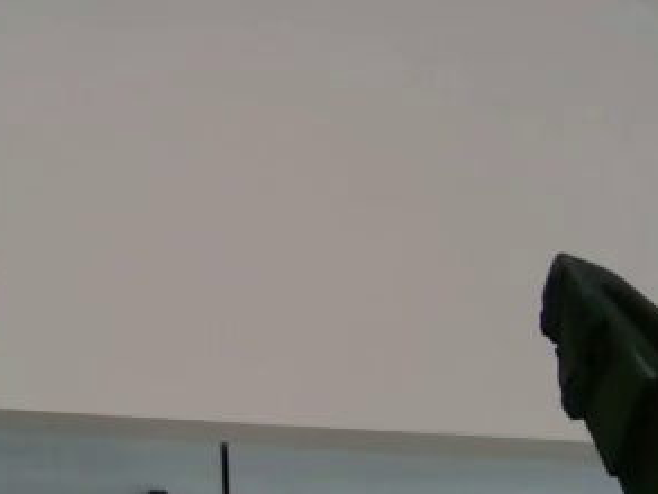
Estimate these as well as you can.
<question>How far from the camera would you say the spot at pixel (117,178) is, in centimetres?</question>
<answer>47.5 centimetres</answer>
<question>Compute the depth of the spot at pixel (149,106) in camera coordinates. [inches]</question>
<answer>21.0 inches</answer>
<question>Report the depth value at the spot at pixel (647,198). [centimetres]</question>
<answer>50.5 centimetres</answer>
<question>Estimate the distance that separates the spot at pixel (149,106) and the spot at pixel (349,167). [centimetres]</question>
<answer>15.4 centimetres</answer>
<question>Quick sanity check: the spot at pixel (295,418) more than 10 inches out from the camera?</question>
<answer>yes</answer>
